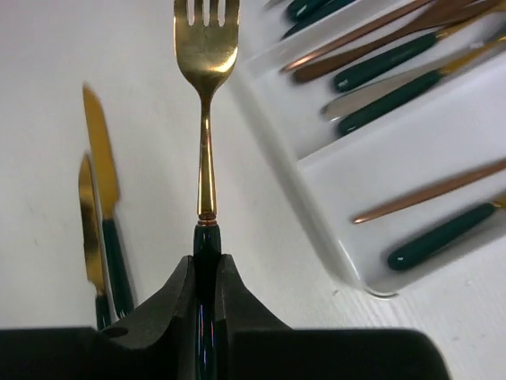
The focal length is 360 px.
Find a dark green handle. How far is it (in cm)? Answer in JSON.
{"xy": [360, 73], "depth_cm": 25.6}
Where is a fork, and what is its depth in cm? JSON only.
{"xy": [205, 45], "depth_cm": 13.0}
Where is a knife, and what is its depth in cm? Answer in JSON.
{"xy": [107, 187], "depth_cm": 28.3}
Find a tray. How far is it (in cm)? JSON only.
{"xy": [446, 133], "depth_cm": 25.7}
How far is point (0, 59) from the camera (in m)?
0.304
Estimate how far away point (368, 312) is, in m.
0.259
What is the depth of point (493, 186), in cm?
25.1
